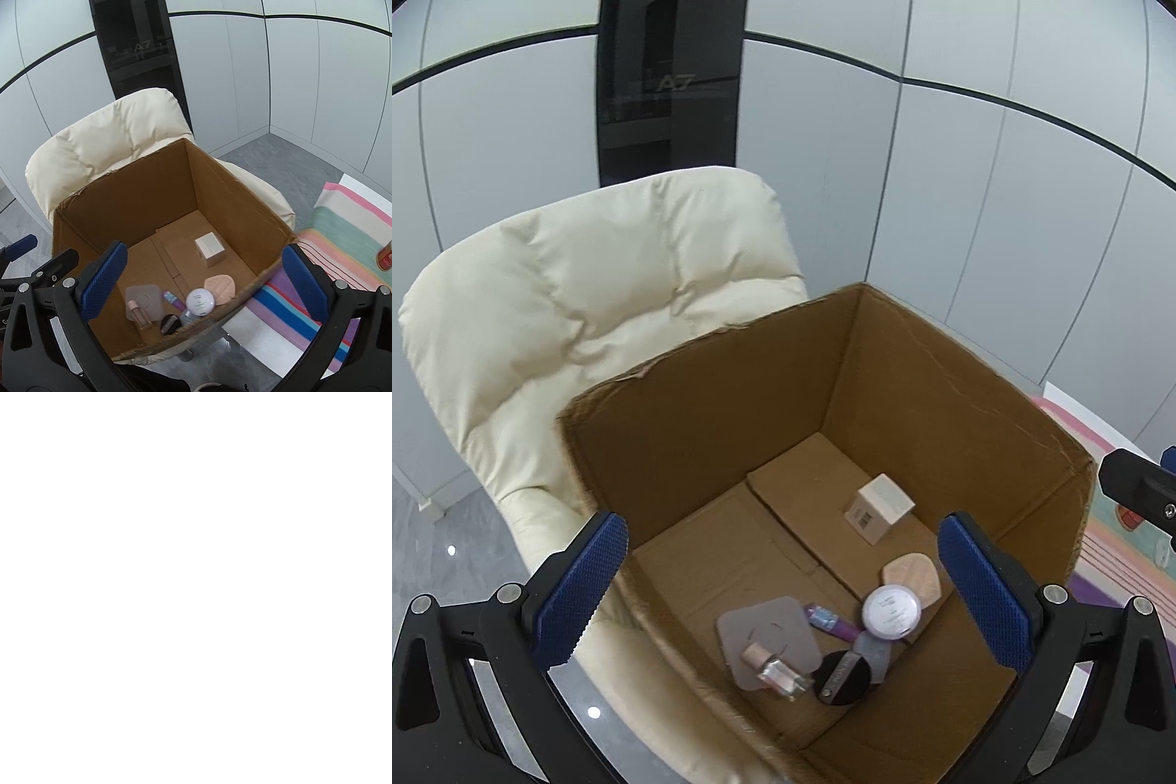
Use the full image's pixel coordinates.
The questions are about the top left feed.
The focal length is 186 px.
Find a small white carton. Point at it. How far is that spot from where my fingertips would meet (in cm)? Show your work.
Where the fingertips would meet: pixel (205, 241), depth ≈ 12.9 cm
Small white carton: pixel (210, 248), depth ≈ 36.1 cm
Forward = object depth - fingertip depth = 36.1 - 12.9 = 23.2 cm
Right of the fingertips ≈ 1.3 cm
Down from the fingertips ≈ 8.1 cm
Total distance = √(forward² + right² + down²) = √(23.2² + 1.3² + 8.1²) = 24.6 cm
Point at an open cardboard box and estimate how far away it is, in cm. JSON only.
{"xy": [130, 208], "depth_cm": 37.2}
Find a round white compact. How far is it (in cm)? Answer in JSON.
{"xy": [200, 302], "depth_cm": 30.0}
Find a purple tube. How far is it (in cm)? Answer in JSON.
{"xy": [171, 298], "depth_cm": 32.4}
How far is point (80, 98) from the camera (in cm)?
65.4
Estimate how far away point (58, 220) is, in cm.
25.7
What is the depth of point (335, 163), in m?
1.100
